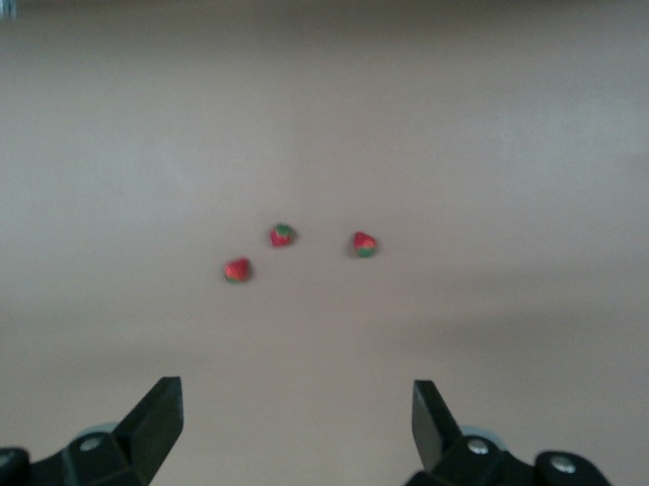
Prompt: Estimate the true distance between the surface at x=414, y=135 and the strawberries at x=237, y=268. [centimeters]
If something is missing from the image, reply "NOT_FOUND".
Response: 31.6

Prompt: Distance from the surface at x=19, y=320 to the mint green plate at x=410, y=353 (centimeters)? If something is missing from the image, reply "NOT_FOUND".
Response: NOT_FOUND

